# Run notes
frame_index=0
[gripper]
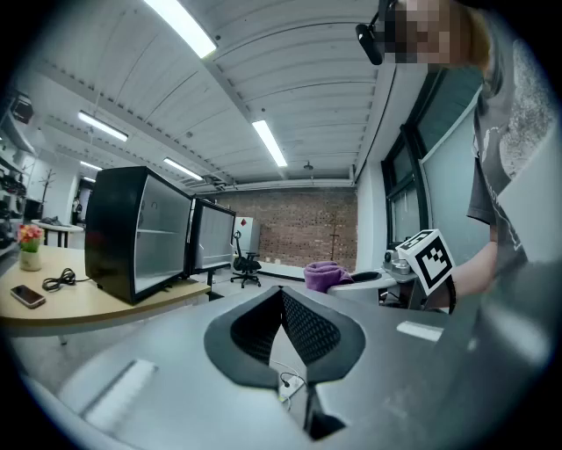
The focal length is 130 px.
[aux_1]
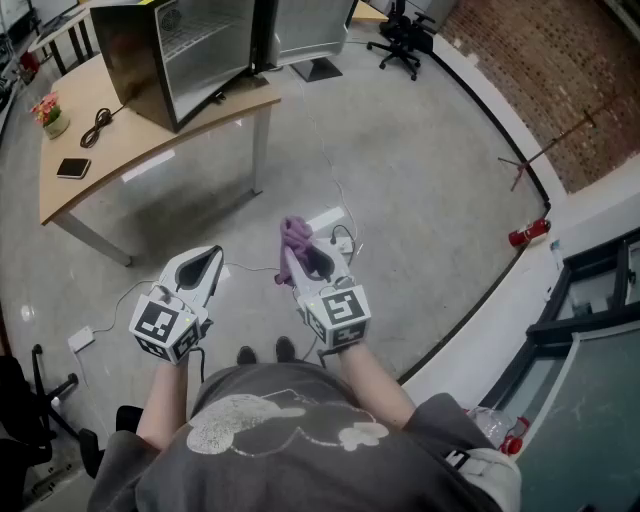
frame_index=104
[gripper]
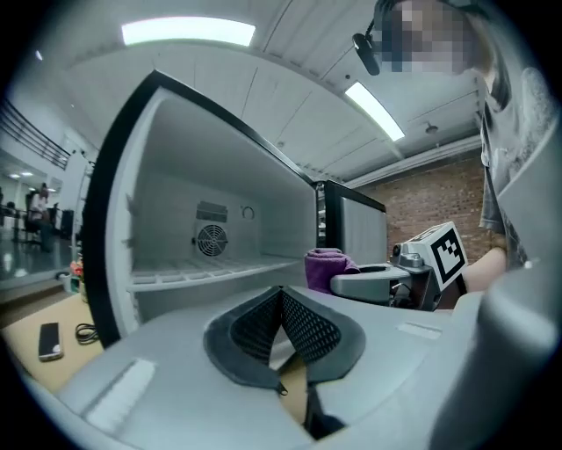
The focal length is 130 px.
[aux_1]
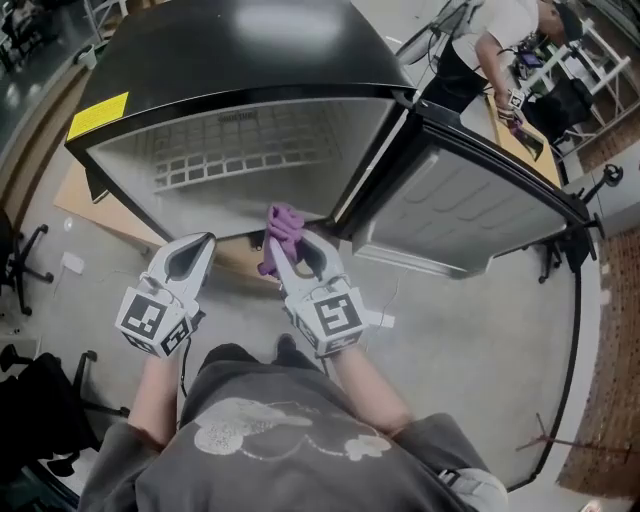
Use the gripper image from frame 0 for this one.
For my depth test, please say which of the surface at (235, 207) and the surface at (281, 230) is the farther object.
The surface at (235, 207)
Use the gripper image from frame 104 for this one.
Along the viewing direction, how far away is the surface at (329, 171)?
About 3.36 m
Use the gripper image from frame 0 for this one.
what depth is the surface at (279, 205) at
About 3.76 m
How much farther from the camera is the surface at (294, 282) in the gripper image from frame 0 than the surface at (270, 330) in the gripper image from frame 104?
2.99 m
